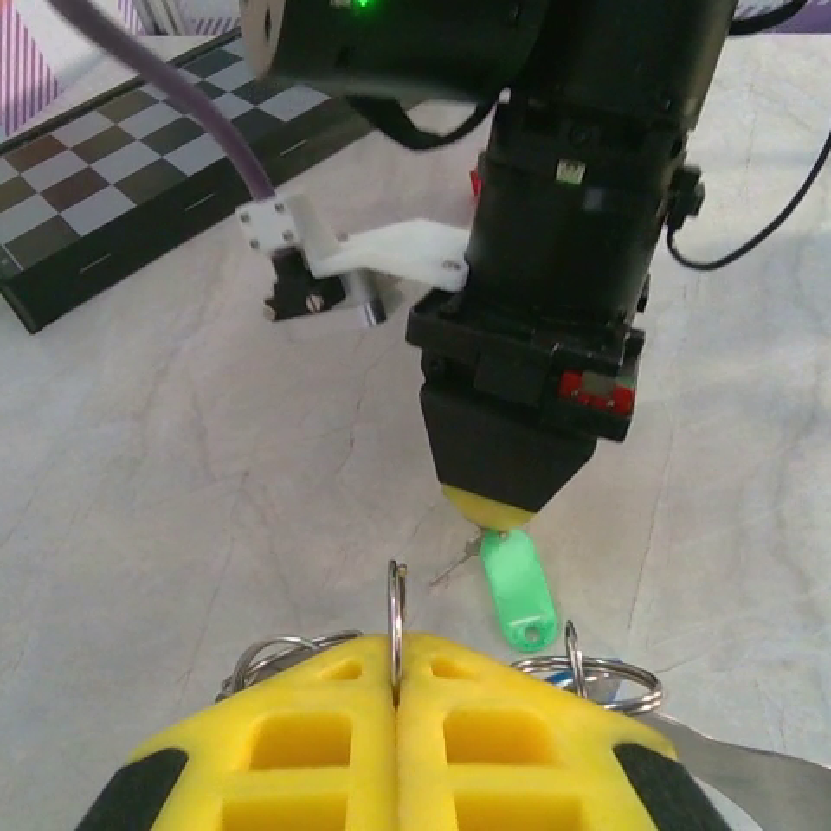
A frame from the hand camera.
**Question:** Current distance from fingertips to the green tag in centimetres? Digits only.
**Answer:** 17.7

